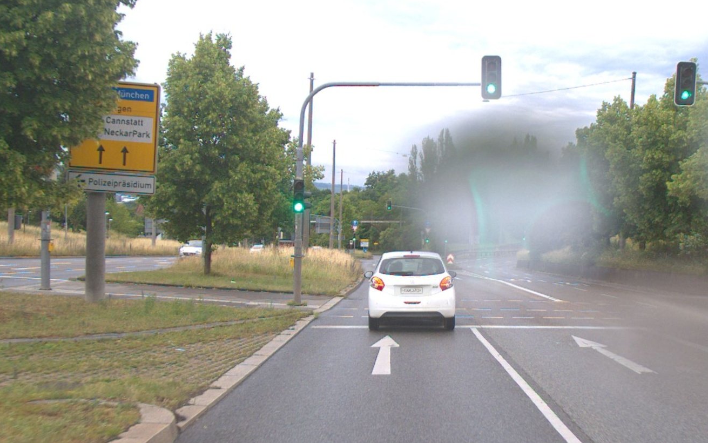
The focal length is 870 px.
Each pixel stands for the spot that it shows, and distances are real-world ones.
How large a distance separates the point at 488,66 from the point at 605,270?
106 feet

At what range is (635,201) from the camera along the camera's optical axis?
1623 inches

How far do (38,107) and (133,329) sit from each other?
374 cm

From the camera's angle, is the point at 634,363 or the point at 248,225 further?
the point at 248,225

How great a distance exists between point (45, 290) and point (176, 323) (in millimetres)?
8375

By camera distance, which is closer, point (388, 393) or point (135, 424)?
point (135, 424)

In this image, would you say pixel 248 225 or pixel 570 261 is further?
pixel 570 261

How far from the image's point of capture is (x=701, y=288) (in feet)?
112

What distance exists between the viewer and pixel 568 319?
18575mm

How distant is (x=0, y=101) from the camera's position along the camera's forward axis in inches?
562

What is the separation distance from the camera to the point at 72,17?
13.8 meters

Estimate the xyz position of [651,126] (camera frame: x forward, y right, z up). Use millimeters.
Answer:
(40375, 13987, 4288)

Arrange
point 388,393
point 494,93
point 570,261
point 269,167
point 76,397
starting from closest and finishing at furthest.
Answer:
point 76,397 < point 388,393 < point 494,93 < point 269,167 < point 570,261

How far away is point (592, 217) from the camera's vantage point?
58.7 metres

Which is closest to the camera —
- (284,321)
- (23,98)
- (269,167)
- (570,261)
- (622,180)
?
(23,98)

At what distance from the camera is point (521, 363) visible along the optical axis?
37.3 feet

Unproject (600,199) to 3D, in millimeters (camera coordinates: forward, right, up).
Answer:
(49291, 14155, 1217)

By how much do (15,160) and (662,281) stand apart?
107ft

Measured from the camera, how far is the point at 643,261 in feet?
144

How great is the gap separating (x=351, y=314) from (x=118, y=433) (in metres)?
13.5

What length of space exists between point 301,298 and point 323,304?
0.63 metres

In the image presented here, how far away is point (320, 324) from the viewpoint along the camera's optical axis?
17.5 m

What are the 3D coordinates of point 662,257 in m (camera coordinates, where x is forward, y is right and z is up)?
(41.05, 14.82, -1.66)
